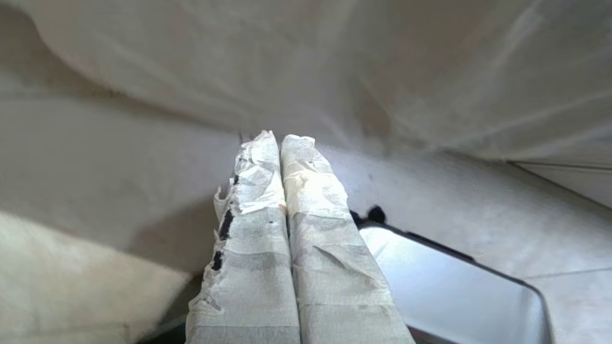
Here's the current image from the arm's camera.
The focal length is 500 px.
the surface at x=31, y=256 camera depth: 638mm.
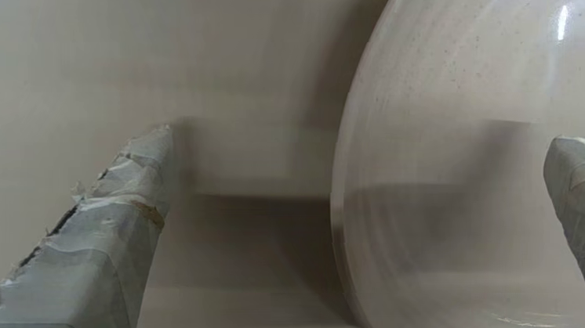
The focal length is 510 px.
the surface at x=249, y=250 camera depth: 170mm.
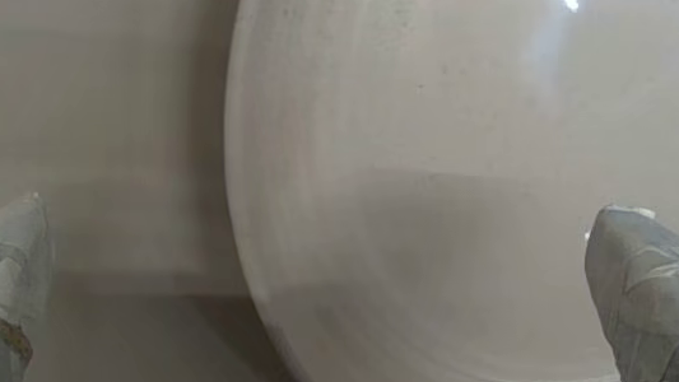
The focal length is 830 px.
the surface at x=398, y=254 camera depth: 201mm.
